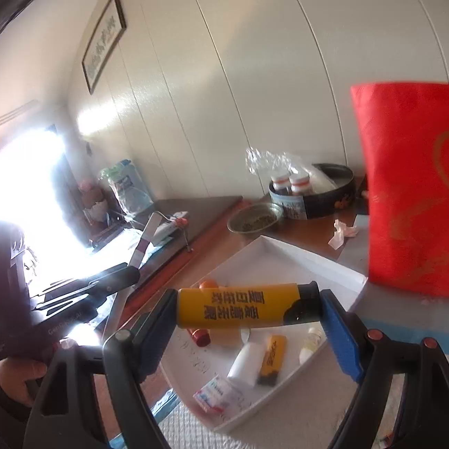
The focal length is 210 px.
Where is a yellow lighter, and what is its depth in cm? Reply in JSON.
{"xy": [240, 306], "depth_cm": 9.9}
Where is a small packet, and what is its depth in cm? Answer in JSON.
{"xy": [216, 390], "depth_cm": 21.0}
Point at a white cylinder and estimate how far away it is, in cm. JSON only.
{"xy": [247, 363], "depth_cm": 23.4}
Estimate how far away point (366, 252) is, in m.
0.370
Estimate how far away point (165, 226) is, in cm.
88.2
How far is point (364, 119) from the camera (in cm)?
18.1
